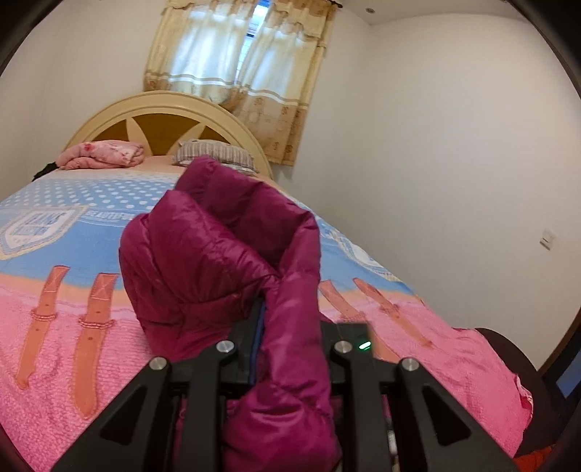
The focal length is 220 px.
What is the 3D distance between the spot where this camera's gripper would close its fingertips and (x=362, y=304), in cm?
37.9

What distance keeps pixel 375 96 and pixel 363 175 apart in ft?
2.493

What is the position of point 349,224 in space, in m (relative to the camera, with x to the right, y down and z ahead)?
(0.558, -0.219, 1.861)

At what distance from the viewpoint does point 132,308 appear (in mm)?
271

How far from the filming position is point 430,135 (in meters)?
1.118

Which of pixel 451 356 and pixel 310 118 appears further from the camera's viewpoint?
pixel 310 118

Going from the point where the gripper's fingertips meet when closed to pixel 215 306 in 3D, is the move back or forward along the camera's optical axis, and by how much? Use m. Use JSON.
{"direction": "back", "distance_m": 0.025}

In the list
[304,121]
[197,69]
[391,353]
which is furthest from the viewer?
[304,121]

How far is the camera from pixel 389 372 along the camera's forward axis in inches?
2.48

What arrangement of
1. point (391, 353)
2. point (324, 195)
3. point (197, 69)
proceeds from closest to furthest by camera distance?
1. point (391, 353)
2. point (197, 69)
3. point (324, 195)

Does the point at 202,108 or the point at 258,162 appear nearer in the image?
the point at 202,108

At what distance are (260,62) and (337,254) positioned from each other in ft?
5.487

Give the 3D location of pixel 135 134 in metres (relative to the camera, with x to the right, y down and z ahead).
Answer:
(-1.090, -0.844, 1.214)

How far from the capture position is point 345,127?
6.016ft

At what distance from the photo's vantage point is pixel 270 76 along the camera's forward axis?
140.5 cm

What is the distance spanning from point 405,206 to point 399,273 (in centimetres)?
46.8

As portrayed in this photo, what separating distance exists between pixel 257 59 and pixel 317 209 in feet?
5.035

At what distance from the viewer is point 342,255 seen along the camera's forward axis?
2.175ft

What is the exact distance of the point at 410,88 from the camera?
1.171 meters

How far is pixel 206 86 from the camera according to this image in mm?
1280

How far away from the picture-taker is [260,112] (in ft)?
5.023

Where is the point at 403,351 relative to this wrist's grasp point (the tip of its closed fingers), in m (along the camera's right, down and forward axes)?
(0.221, 0.153, 0.211)

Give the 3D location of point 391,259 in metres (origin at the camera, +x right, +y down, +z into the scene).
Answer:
(0.769, 0.072, 1.467)

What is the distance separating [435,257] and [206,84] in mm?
2008

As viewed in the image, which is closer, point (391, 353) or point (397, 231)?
point (391, 353)

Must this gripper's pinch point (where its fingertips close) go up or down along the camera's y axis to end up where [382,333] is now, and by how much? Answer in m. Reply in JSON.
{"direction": "down", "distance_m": 0.127}

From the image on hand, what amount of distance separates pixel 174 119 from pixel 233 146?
0.510m
